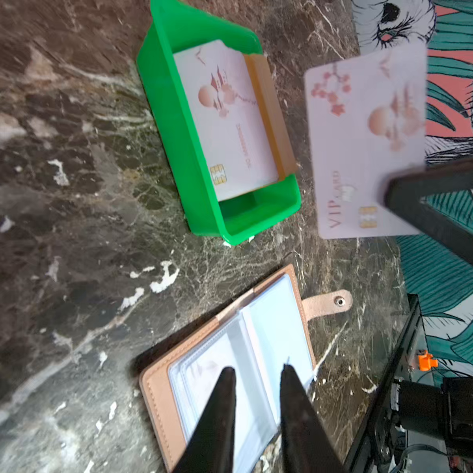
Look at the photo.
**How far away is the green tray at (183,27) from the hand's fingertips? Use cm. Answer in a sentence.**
It measures 18.2 centimeters.

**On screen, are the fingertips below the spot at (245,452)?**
No.

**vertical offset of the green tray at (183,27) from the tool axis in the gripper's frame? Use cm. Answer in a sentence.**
The up/down offset of the green tray at (183,27) from the tool axis, in the tool frame, is 11.7 centimeters up.

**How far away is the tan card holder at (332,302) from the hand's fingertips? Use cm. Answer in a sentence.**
It measures 19.7 centimeters.

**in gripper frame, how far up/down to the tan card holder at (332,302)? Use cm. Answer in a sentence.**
The TCP, moving up or down in gripper coordinates to center on the tan card holder at (332,302), needs to go 9.9 centimeters down.

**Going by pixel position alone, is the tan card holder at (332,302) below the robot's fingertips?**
No.

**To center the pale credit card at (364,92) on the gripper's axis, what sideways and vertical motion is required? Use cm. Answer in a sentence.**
Move 5.4 centimeters to the right and 8.5 centimeters up.

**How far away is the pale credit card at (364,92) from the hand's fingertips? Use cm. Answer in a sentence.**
It measures 12.8 centimeters.

